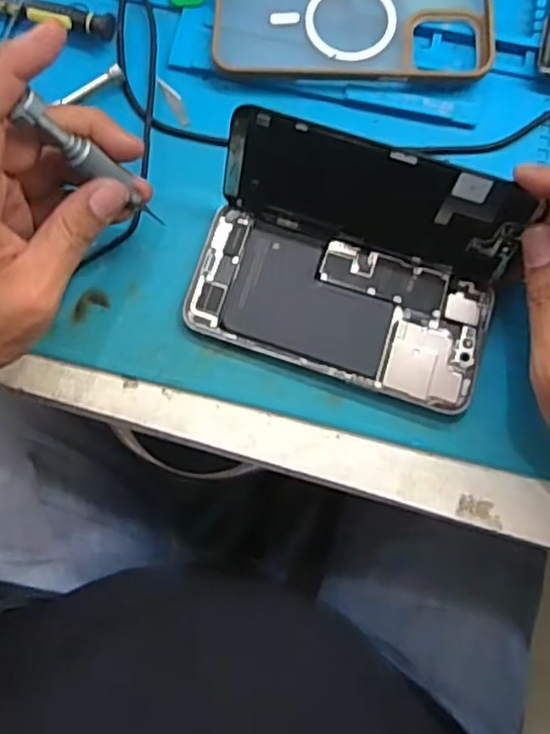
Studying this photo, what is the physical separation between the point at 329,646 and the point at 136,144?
299 mm

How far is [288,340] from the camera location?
0.363 metres

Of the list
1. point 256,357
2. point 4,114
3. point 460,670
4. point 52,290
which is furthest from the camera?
point 460,670

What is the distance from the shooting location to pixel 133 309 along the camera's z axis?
373mm

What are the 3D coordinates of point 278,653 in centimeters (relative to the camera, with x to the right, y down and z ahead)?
(0.0, 14.8, 39.3)

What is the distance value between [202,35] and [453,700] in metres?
0.482

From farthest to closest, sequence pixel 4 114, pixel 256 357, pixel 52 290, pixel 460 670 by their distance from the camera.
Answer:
pixel 460 670 > pixel 256 357 > pixel 52 290 > pixel 4 114

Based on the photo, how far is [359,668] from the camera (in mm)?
403

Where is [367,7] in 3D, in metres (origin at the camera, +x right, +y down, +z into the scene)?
(0.057, -0.219, 0.371)

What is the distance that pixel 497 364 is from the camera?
37.2 cm

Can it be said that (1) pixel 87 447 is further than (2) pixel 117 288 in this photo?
Yes

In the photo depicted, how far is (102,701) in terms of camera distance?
1.082 feet

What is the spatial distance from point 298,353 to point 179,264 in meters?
0.084

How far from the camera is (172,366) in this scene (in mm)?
371

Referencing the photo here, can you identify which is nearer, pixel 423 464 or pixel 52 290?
pixel 52 290

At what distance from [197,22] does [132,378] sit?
0.717 ft

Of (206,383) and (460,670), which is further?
(460,670)

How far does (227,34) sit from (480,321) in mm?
221

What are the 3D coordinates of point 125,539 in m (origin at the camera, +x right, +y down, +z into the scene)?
(-0.122, 0.132, 0.561)

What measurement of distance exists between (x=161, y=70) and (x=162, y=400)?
0.199 meters

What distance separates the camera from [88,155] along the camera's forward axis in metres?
0.293

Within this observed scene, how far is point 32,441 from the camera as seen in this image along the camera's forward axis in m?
0.551

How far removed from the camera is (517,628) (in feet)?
1.828
